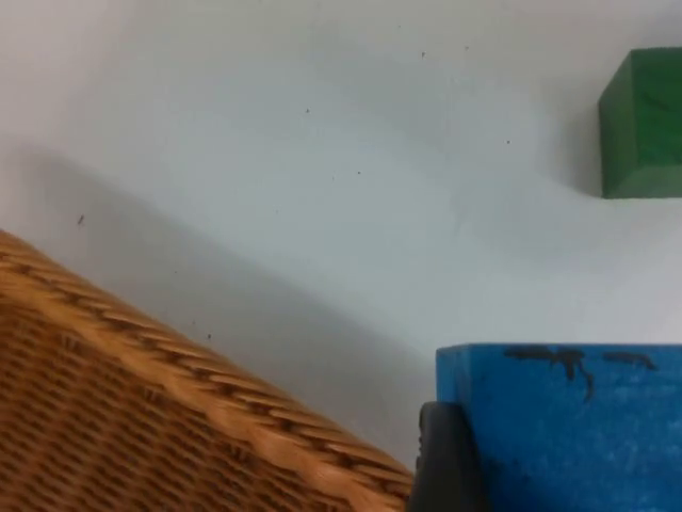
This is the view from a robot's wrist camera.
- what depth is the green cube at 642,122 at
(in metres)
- 0.253 metres
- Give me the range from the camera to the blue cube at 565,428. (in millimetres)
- 101 millimetres
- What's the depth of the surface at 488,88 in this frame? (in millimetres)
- 314 millimetres
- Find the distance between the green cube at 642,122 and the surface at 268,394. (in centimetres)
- 17.6 centimetres
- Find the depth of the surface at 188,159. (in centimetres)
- 32.7 centimetres
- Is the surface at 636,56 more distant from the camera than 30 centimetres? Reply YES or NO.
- NO
